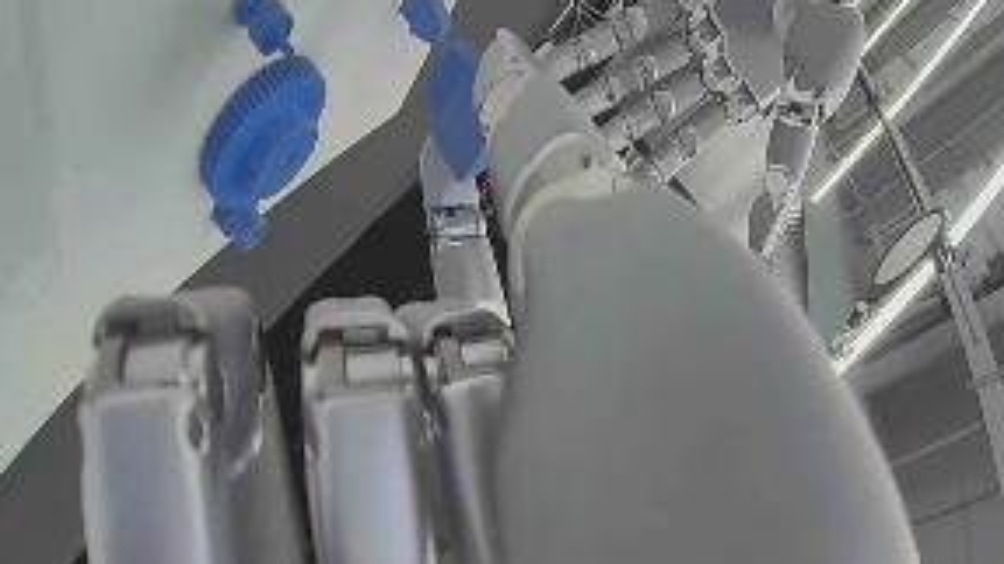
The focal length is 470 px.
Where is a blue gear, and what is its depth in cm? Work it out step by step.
Pixel: (260, 141)
Endpoints: (214, 208), (313, 63)
Span in the image = √((313 - 214)² + (208 - 63)²) = 176 px
Real span ≈ 6.2 cm
Distance = focal length · real span / span in the image = 470 · 6.2 / 176 = 16.6 cm
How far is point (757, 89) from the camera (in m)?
0.254
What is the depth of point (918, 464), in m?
2.470
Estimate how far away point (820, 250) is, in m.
3.466
